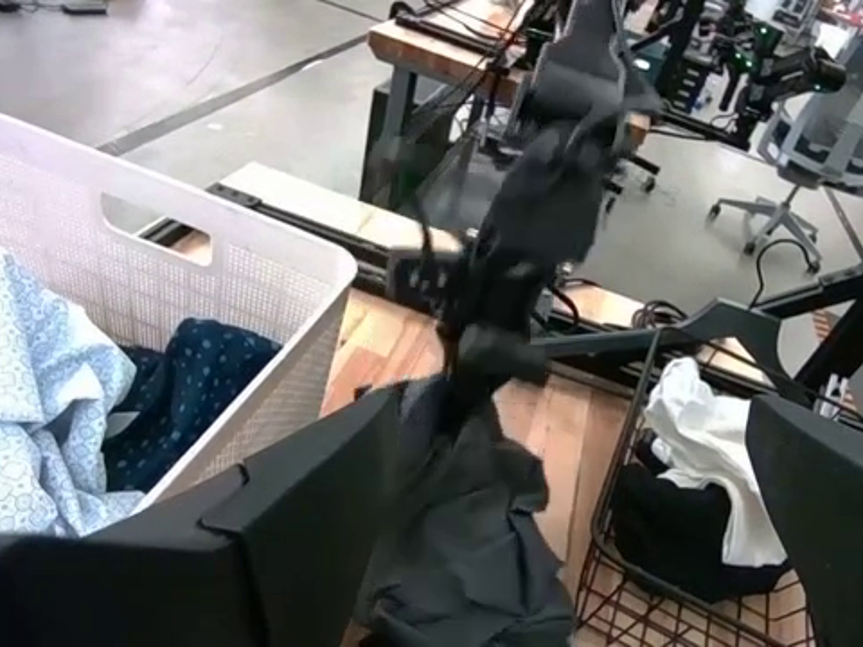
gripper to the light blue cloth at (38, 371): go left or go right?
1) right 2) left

2

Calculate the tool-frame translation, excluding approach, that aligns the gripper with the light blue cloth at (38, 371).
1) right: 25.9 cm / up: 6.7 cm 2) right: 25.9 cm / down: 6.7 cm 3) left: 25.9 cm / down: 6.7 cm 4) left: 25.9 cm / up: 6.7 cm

3

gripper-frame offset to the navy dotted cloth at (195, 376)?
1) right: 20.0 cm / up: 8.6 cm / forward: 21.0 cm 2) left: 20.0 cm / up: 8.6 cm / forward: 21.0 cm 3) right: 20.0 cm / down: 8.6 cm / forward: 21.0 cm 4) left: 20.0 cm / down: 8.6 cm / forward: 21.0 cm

4

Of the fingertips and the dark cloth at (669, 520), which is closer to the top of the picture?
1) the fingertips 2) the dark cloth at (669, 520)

1

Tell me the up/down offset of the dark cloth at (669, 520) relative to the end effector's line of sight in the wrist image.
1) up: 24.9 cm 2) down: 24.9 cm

2

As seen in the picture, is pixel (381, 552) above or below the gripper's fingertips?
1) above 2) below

2

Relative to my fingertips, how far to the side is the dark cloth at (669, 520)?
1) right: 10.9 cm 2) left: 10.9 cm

1

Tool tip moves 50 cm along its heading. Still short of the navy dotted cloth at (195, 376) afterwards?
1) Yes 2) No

2

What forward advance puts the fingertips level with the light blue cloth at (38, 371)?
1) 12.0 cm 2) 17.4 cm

2

